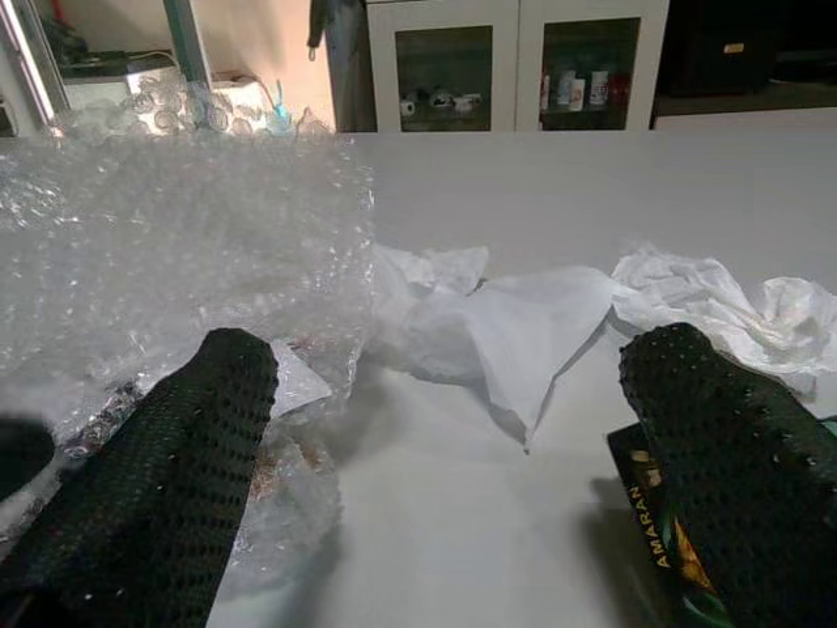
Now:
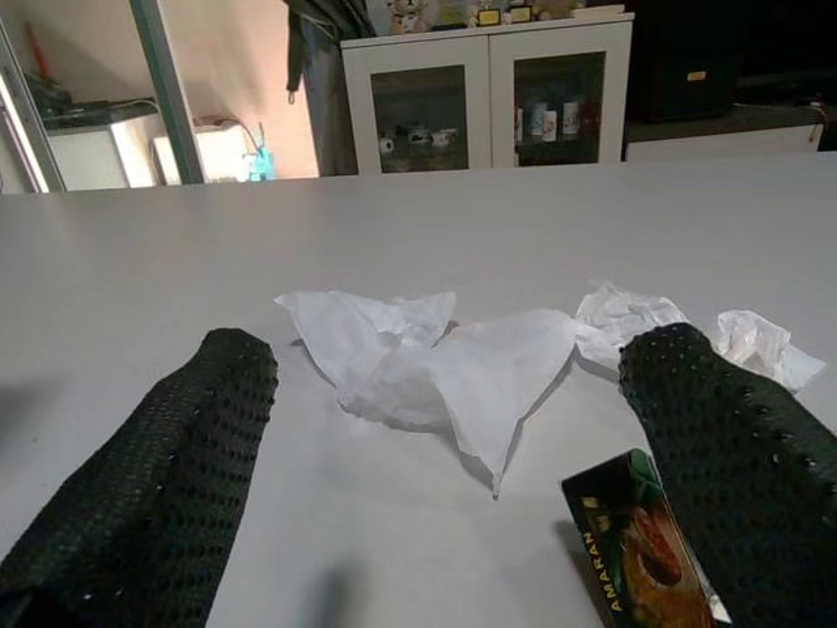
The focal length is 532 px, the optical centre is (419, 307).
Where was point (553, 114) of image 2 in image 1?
[581, 83]
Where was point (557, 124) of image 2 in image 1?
[585, 94]
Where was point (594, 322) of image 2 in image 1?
[632, 283]
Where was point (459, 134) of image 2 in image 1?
[483, 99]
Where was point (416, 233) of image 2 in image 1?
[442, 191]
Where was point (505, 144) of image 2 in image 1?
[529, 112]
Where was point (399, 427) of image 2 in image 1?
[426, 378]
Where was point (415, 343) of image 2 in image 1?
[449, 291]
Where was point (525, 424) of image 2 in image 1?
[557, 381]
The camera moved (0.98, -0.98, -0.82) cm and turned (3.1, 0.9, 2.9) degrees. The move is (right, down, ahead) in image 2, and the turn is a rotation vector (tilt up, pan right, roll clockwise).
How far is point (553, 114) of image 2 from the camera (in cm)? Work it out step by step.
In image 1: (581, 83)
Lens distortion: small
Without the rotation = (581, 83) rotated by (-3.1, -0.9, -2.9) degrees = (558, 110)
Shift in x = 558 − 553 = 5 px, too small to triangulate
Depth by eye ≈ 124.8 cm
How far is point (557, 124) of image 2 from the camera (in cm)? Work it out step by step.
In image 1: (585, 94)
Lens distortion: small
Without the rotation = (585, 94) rotated by (-3.1, -0.9, -2.9) degrees = (563, 120)
Shift in x = 563 − 557 = 6 px, too small to triangulate
Depth by eye ≈ 126.0 cm
